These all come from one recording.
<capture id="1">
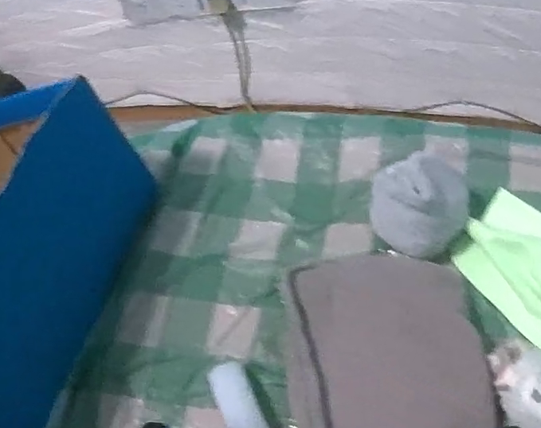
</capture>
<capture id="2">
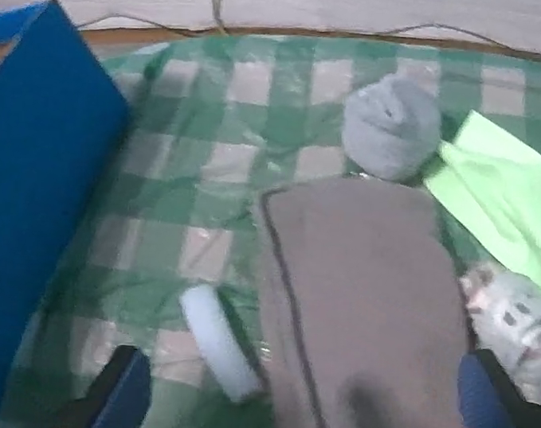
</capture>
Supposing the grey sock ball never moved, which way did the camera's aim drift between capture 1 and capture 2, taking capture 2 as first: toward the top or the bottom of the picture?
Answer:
The top.
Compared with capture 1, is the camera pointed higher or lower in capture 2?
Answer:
Lower.
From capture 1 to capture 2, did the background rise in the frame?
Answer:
Yes.
